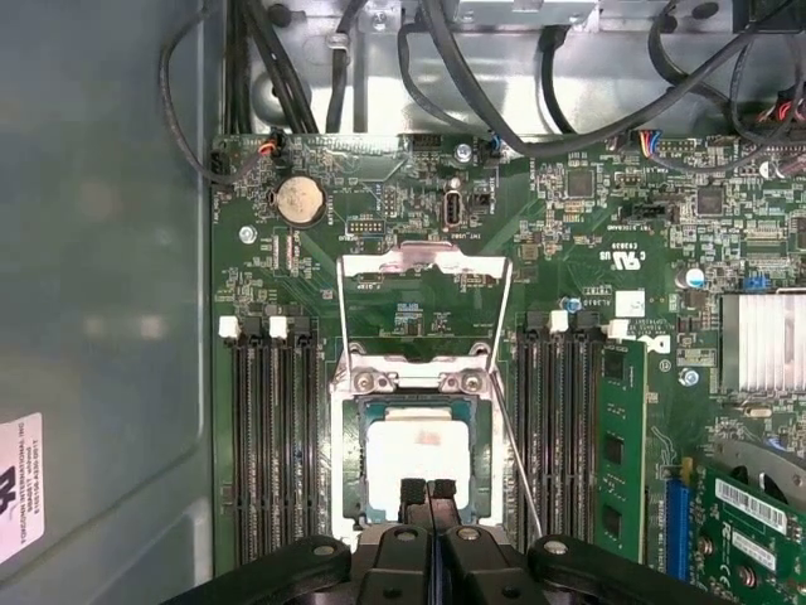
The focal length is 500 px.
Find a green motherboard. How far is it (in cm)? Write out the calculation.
Pixel: (622, 265)
Endpoints: (212, 350), (752, 367)
Apparent size = sqrt((752 - 212)**2 + (367 - 350)**2) = 540 px
True size ~ 23.0 cm
Distance from the camera = focal length * true size / apparent size = 500 * 23.0 / 540 = 21.3 cm
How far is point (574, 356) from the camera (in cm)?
21.6
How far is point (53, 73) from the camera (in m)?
0.115
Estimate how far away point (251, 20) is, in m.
0.224
